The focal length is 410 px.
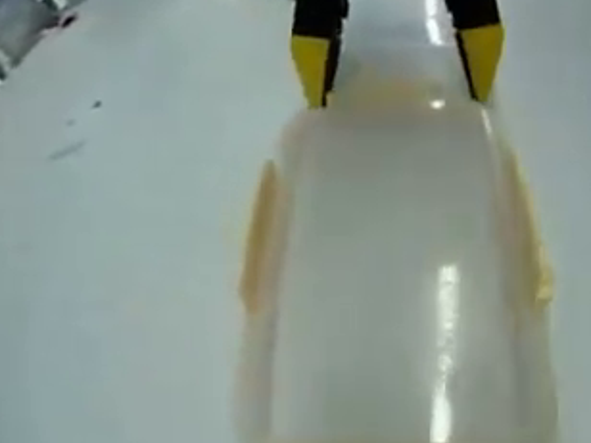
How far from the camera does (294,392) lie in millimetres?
135

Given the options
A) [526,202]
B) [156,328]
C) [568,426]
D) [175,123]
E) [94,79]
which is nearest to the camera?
[568,426]

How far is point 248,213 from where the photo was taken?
0.194 metres

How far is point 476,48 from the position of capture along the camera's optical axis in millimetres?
168

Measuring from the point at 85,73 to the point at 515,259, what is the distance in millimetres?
493

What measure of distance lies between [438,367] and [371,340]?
0.083ft

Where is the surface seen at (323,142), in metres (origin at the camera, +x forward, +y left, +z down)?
(0.205, -0.013, -0.040)

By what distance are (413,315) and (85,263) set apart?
0.611ft

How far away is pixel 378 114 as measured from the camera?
0.207m

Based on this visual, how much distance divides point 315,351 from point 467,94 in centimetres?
15.8

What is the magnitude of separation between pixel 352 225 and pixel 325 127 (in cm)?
6.8

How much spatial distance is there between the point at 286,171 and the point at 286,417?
4.52 inches

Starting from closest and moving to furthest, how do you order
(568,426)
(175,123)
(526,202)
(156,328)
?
(568,426), (526,202), (156,328), (175,123)

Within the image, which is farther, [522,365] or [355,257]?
[355,257]

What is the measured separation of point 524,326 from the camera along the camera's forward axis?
0.119 meters

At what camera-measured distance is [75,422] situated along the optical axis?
0.159 m

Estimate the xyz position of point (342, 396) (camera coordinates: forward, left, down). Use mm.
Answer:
(129, -15, 59)

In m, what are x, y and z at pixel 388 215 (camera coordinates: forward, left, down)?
(0.165, -0.038, -0.003)

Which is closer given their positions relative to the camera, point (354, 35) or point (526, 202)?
point (526, 202)

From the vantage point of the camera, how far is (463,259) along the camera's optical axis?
13.5 centimetres

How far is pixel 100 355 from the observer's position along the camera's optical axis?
175mm

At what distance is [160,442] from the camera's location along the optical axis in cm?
14.1

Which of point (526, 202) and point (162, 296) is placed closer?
point (526, 202)
